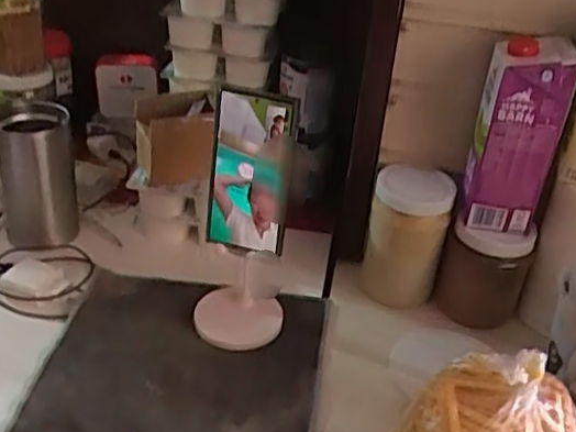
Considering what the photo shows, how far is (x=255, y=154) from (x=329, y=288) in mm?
236

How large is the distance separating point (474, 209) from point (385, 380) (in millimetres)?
203

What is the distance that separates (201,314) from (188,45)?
1.193 ft

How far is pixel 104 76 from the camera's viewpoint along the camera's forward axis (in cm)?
103.9

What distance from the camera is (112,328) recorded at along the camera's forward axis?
758 mm

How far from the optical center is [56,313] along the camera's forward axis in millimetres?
762

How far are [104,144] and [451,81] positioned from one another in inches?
19.72

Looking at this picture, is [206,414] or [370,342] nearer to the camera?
[206,414]

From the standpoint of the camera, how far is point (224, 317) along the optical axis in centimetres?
76.4

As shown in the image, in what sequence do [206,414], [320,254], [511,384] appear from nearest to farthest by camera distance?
[511,384]
[206,414]
[320,254]

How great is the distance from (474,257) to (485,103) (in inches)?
6.49

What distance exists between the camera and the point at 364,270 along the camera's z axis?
83.7cm

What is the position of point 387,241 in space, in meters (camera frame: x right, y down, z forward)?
(0.112, 0.029, 0.785)

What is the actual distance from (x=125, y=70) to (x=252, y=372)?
51.8cm

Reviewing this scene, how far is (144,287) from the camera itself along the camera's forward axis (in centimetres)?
79.9

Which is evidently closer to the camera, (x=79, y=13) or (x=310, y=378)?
(x=310, y=378)

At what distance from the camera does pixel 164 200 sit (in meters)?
0.864

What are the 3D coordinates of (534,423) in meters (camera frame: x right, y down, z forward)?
(0.182, 0.154, 0.512)

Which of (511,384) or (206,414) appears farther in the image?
(206,414)

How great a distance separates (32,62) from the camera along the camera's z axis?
36.84 inches

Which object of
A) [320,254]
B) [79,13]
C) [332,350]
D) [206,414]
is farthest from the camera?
[79,13]

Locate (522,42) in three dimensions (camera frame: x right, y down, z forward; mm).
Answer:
(227, -168, 667)

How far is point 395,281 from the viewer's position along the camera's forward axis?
82.3 cm
